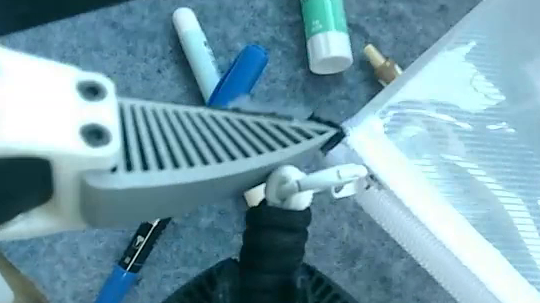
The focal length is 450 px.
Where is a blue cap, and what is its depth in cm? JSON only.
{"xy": [245, 69], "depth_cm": 19.5}
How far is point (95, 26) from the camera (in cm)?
22.7
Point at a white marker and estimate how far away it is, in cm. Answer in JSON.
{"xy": [199, 53], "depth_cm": 21.3}
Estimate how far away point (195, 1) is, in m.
0.227
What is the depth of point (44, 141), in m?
0.078
